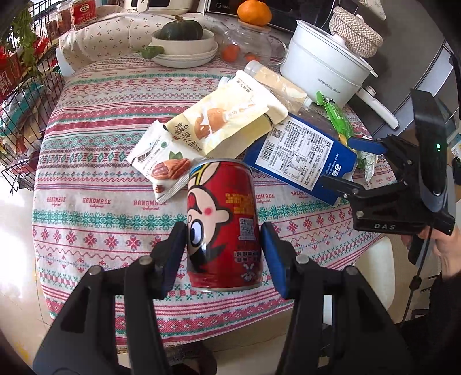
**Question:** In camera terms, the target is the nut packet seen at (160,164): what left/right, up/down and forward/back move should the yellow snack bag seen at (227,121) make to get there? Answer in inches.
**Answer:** 2.8 inches left, then 2.2 inches down, then 1.3 inches back

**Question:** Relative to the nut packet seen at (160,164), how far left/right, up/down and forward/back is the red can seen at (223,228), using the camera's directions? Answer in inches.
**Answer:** 2.6 inches right, then 1.7 inches down, then 3.0 inches back

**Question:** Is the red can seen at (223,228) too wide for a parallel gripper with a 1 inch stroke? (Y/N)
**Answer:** Y

